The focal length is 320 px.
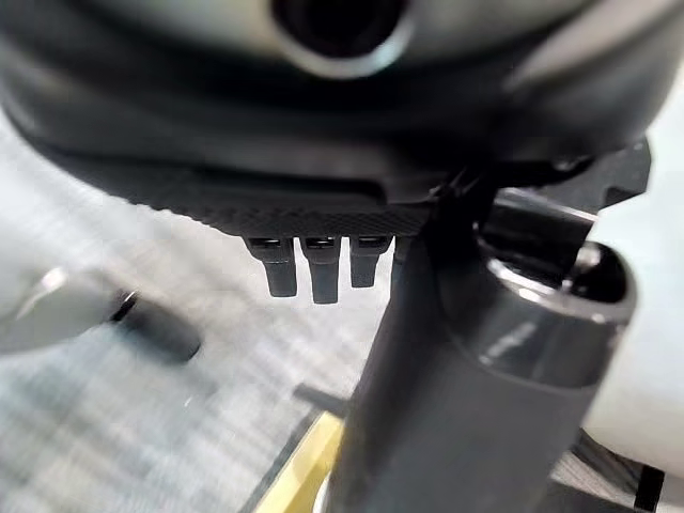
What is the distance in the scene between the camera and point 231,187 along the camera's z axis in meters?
0.063

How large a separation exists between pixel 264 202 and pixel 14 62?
0.129 ft

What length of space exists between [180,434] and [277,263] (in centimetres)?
57.1

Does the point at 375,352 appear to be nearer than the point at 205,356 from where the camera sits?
Yes

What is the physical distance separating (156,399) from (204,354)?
0.324ft

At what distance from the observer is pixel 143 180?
0.060 m

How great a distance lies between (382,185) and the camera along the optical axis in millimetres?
62

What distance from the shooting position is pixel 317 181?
6.1 centimetres

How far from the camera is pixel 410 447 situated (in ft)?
0.208

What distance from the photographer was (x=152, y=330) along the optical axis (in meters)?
0.553

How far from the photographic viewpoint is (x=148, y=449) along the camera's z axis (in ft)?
1.759

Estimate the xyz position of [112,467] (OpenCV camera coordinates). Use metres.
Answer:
(-0.390, 0.315, 0.519)

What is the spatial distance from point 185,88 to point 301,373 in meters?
0.627

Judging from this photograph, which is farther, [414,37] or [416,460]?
[416,460]

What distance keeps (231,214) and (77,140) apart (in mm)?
30

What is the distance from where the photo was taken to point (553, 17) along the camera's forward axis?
3.9 cm

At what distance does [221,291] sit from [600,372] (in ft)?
2.040

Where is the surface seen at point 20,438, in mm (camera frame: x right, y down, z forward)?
(-518, 260, 492)

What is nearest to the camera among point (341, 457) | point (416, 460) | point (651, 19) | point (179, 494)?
point (651, 19)

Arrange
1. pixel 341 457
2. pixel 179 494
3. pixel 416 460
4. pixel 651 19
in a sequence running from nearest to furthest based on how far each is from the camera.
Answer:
pixel 651 19, pixel 416 460, pixel 341 457, pixel 179 494

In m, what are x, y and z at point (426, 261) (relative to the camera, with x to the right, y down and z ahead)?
(0.013, -0.002, 0.062)

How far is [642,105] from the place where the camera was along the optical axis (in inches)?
1.84
